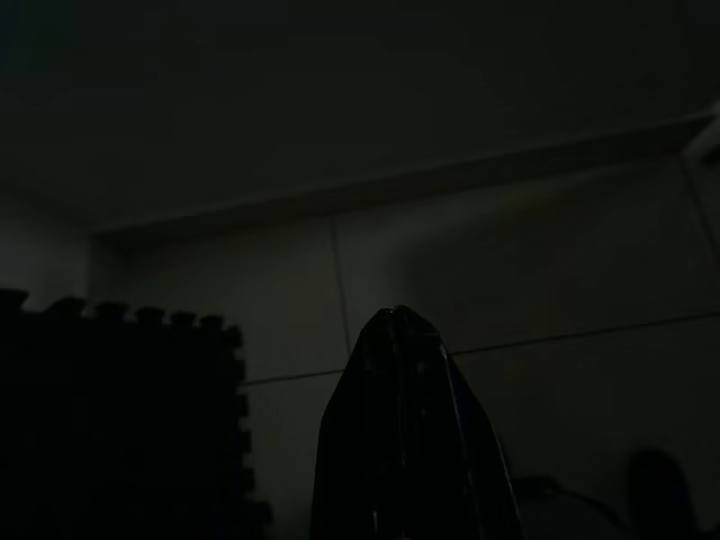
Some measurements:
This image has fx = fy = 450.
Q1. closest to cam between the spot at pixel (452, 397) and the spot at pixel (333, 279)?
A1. the spot at pixel (452, 397)

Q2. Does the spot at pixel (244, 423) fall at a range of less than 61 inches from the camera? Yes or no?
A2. yes

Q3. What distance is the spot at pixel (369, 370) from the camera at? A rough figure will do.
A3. 3 inches

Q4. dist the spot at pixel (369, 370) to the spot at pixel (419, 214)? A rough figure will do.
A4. 30 inches

